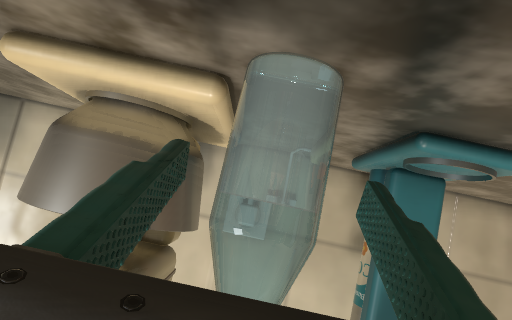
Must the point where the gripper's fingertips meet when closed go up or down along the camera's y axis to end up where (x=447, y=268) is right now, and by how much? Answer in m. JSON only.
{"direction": "down", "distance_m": 0.027}

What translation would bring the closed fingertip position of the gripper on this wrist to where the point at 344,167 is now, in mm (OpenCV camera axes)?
(165, 3, 491)

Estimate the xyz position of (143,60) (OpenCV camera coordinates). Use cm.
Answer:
(-9.5, -8.4, 29.6)

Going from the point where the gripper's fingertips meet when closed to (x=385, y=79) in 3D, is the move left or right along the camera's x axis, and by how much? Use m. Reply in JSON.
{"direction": "right", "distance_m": 0.077}

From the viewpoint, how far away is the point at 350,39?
0.646 ft

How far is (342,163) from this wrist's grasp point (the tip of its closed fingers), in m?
0.470

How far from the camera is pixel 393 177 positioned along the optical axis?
440 millimetres

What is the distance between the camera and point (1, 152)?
70.3 cm

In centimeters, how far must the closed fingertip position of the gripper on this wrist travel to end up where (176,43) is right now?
12.8

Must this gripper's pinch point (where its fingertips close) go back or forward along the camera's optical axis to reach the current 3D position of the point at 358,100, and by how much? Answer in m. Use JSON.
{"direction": "forward", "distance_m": 0.086}

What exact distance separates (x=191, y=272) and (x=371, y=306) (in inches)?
14.71

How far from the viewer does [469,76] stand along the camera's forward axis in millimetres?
210

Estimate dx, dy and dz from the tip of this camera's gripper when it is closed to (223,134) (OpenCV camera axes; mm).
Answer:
(-52, -43, 236)

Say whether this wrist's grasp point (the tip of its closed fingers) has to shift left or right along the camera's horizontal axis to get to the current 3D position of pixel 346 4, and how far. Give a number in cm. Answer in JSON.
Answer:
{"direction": "right", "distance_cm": 3.2}

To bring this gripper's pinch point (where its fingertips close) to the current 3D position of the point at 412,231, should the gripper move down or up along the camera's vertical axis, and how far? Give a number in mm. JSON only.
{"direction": "down", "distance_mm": 19}

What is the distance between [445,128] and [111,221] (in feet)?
0.989

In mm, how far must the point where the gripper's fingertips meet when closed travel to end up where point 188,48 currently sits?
124

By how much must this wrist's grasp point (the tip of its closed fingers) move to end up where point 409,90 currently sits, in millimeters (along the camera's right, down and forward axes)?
(98, -61, 42)

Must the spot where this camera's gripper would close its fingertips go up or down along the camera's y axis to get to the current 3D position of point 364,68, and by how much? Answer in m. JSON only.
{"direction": "up", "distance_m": 0.071}

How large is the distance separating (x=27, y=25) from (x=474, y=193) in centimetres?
73.0
